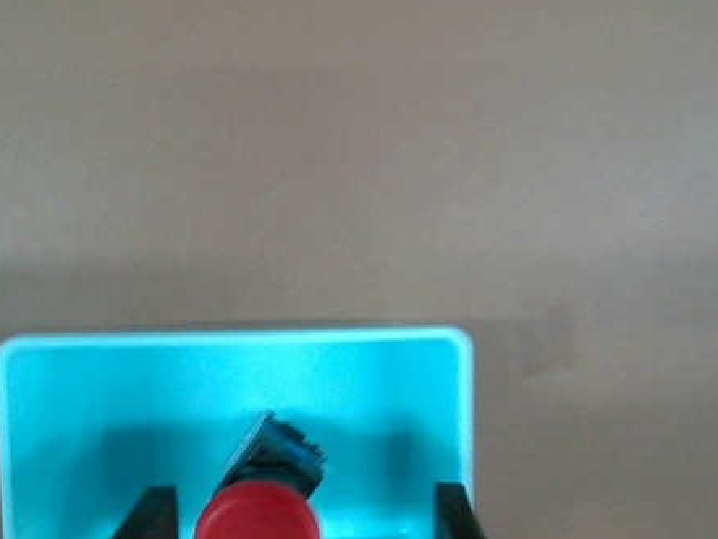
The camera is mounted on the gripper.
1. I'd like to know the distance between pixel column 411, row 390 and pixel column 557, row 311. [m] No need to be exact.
My estimate is 0.07 meters.
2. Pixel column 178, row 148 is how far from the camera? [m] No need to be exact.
About 0.25 meters from the camera.
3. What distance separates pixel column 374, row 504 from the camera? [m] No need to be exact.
Approximately 0.27 meters.
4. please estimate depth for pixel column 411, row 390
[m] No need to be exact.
Approximately 0.26 meters.
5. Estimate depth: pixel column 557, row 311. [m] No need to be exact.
Somewhere near 0.27 meters.
